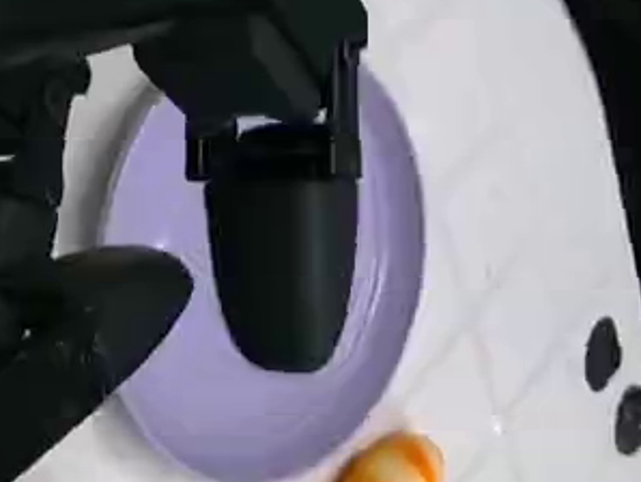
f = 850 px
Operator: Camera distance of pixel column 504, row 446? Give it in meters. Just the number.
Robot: 0.575
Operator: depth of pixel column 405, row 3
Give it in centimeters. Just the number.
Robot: 45.6
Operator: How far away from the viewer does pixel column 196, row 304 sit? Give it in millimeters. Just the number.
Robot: 355
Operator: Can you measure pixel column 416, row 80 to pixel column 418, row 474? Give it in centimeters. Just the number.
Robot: 21.1
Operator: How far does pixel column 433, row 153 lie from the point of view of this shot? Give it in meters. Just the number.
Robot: 0.486
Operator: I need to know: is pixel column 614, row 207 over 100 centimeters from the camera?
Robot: no
